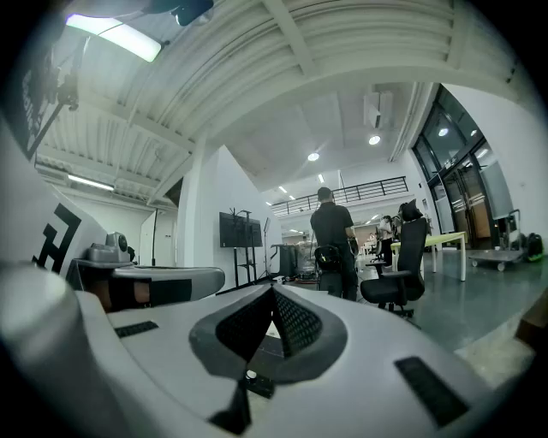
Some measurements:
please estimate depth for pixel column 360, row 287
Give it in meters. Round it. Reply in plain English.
The depth is 1.1 meters.
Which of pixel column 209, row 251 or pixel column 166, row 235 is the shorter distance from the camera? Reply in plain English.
Pixel column 209, row 251, by the look of it.
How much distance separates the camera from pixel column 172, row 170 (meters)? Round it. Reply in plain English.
Depth: 1.9 meters.
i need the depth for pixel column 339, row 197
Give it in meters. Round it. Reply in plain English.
Maybe 5.8 meters.
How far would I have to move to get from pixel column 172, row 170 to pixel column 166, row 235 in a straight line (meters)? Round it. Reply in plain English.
About 2.7 meters, straight-line.
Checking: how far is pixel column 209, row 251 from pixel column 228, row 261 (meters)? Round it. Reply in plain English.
I'd say 1.3 meters.
